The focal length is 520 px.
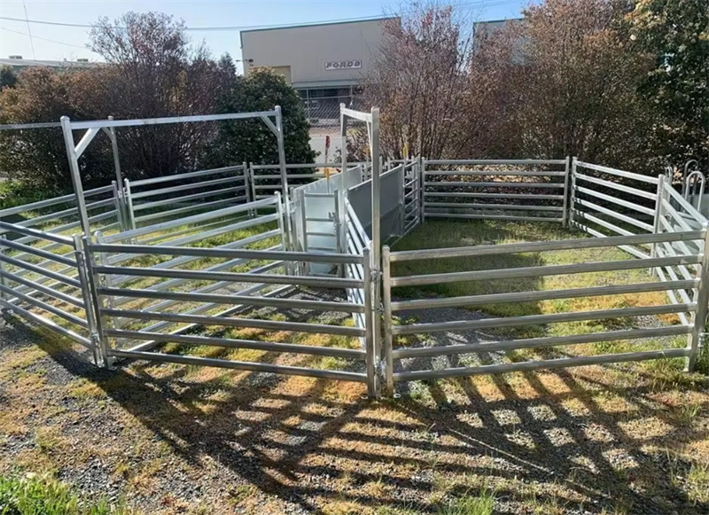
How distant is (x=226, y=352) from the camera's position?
431 centimetres

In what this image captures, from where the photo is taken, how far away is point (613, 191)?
367 inches

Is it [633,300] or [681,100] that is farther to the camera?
[681,100]

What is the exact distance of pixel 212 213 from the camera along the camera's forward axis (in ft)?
16.3

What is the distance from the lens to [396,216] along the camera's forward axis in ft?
26.3

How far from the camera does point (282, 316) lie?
504cm

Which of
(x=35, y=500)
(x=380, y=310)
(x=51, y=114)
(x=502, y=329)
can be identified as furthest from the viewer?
(x=51, y=114)

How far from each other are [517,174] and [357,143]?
3964mm

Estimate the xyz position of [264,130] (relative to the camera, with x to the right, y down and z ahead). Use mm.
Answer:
(-1903, -2681, 11047)

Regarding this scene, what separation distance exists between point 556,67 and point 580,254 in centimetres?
380

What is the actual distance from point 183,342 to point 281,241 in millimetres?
2113

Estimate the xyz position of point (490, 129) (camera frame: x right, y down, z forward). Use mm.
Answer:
(2620, -2457, 10055)

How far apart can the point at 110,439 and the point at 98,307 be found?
3.67 feet

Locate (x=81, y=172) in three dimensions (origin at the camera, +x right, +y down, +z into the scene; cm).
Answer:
(-660, -206, 1265)

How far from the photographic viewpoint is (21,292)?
5.50 metres

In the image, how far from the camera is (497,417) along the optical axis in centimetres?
331

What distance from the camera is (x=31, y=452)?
3131 millimetres

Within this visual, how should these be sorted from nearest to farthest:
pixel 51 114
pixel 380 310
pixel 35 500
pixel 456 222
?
pixel 35 500
pixel 380 310
pixel 456 222
pixel 51 114

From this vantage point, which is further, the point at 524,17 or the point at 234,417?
the point at 524,17

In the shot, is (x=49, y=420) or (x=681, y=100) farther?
(x=681, y=100)

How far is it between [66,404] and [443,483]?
264 cm

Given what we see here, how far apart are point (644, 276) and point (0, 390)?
6.27 metres

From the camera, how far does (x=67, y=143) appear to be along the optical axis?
3838 millimetres
